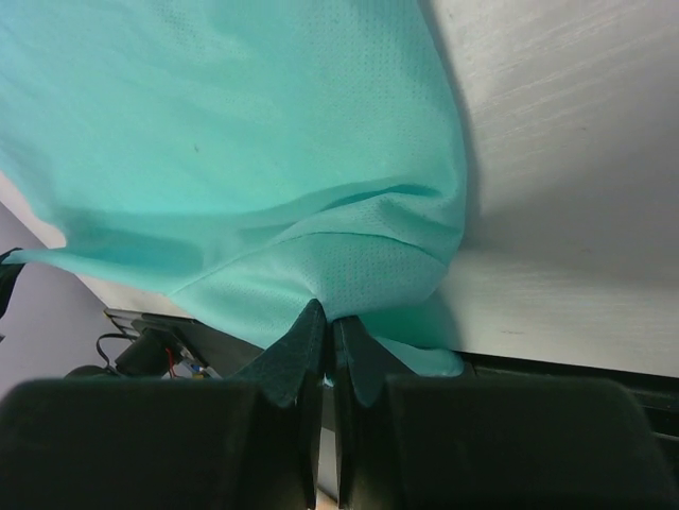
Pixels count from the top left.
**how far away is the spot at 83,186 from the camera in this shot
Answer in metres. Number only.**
0.305

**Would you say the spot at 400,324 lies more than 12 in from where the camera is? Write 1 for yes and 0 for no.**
0

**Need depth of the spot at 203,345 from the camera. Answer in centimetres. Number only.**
48.6

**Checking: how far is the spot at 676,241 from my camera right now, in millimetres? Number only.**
95

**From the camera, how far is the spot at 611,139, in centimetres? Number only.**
8.9

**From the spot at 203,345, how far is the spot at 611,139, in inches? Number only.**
18.5

